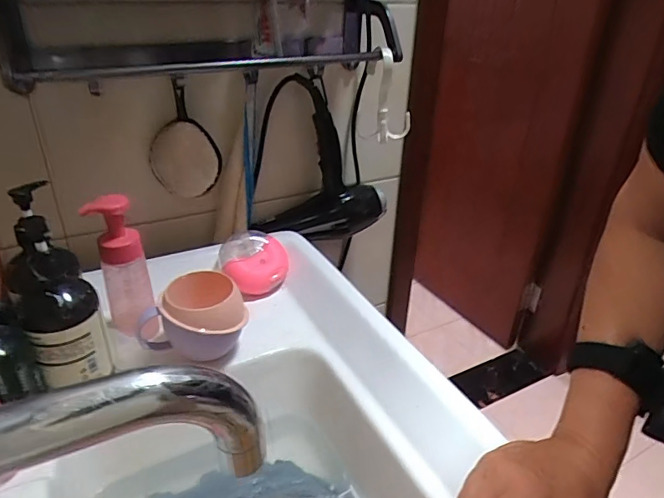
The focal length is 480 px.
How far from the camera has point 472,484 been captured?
384 mm

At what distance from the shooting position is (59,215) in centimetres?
68.3

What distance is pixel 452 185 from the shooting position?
1821mm

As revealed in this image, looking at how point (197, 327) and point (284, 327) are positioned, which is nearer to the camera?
point (197, 327)

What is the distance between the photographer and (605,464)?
36.8cm

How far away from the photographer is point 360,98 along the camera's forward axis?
0.84 meters

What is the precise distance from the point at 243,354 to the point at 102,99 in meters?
0.37

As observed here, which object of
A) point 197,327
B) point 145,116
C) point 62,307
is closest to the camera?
point 62,307

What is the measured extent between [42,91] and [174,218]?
0.25 meters

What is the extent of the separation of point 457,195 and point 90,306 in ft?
5.18

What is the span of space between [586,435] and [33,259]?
49.8 cm

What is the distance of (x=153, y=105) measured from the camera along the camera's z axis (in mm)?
646

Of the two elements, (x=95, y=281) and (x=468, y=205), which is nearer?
(x=95, y=281)

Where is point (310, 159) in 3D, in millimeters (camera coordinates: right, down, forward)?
(-38, -159, 852)

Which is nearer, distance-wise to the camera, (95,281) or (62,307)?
(62,307)

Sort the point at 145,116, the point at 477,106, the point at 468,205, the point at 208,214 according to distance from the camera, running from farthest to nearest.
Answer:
the point at 468,205 > the point at 477,106 > the point at 208,214 > the point at 145,116

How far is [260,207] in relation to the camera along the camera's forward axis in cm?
81.5

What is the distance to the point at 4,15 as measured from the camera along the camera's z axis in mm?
537

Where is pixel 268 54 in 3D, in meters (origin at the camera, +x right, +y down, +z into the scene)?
(-0.083, -0.256, 0.635)

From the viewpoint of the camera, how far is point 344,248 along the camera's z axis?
0.94 metres

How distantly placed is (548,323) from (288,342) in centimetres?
146.0

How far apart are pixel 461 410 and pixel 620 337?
0.536ft

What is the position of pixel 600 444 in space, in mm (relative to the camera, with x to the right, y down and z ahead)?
(208, 152, 375)
